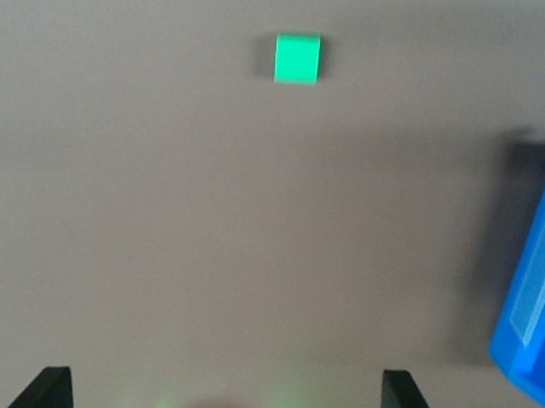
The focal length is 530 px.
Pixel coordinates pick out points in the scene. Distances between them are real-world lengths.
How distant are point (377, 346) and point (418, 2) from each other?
35.9cm

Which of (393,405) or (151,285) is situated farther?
(151,285)

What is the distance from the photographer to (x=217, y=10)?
439 millimetres

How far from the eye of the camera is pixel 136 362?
61.4cm

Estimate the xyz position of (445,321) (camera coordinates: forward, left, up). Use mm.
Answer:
(567, -186, -127)

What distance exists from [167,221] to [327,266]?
0.556 ft

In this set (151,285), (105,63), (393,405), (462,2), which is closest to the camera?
(393,405)

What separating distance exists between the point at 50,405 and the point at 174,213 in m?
0.40

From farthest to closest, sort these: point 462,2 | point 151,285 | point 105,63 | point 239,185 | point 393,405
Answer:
point 151,285 > point 239,185 > point 105,63 > point 462,2 > point 393,405

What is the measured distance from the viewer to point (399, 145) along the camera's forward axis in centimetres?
48.3

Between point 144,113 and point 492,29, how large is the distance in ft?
1.01

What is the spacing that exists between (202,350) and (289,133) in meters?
0.28

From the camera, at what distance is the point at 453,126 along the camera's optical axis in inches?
18.64

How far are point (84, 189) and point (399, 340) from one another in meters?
0.37

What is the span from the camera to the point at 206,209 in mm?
520

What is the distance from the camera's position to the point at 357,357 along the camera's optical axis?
59.5 centimetres

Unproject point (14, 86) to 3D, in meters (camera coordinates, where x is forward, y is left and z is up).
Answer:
(0.473, 0.236, 0.108)

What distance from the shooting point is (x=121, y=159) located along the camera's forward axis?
1.642 feet

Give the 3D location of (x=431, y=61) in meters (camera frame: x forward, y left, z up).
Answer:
(0.450, -0.136, 0.122)

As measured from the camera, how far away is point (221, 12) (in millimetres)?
440

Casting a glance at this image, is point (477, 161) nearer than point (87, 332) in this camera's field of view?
Yes

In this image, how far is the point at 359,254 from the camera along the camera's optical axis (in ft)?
1.75
